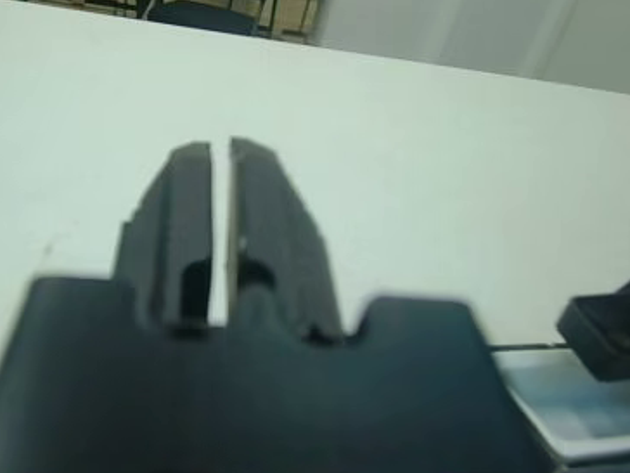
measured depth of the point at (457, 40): 262.1 centimetres
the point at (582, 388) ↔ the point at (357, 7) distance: 263.0 centimetres
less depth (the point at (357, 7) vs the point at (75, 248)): the point at (75, 248)
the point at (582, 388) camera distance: 21.2 centimetres
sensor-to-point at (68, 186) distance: 26.6 centimetres
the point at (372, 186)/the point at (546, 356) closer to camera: the point at (546, 356)
